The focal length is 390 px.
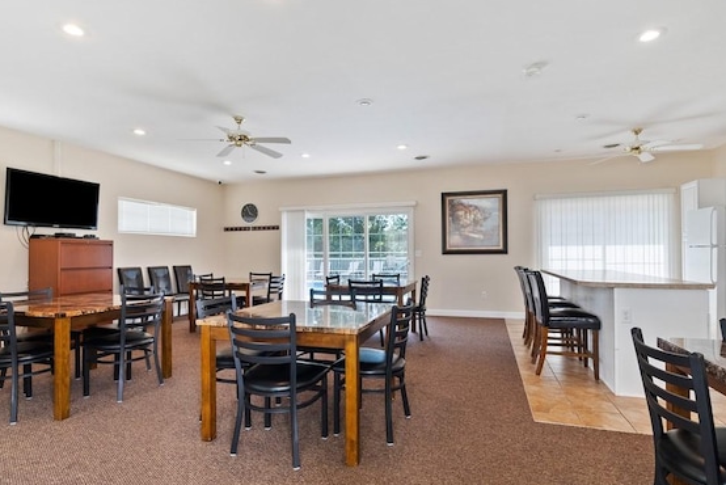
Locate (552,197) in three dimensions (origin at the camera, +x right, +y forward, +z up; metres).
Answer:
(3.20, 6.61, 0.76)

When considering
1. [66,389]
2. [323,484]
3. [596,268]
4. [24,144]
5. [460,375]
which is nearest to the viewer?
[323,484]

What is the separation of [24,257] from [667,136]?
28.0 feet

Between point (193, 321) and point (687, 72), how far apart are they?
6484 mm

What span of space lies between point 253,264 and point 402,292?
4577 millimetres

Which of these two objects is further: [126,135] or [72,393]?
[126,135]

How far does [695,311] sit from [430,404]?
7.24ft

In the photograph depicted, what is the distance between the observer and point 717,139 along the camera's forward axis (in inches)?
213

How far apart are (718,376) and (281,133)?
4655 mm

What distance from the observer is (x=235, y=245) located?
28.2 ft

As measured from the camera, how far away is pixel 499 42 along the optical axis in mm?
2906

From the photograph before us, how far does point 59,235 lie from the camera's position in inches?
194

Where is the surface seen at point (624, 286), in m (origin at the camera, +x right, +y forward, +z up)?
(2.13, 3.16, -0.36)

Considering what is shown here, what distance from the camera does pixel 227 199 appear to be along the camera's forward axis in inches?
341

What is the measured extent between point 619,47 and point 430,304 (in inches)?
200

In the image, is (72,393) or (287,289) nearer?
(72,393)

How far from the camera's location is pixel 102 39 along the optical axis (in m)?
2.83

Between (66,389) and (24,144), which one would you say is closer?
(66,389)

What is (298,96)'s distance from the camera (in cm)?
386

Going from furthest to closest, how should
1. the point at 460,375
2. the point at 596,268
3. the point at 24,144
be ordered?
the point at 596,268 → the point at 24,144 → the point at 460,375

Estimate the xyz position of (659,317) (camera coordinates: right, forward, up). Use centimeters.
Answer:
(240, 314, -61)

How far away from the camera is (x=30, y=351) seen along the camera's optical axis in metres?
2.92

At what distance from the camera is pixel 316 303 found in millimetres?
3412
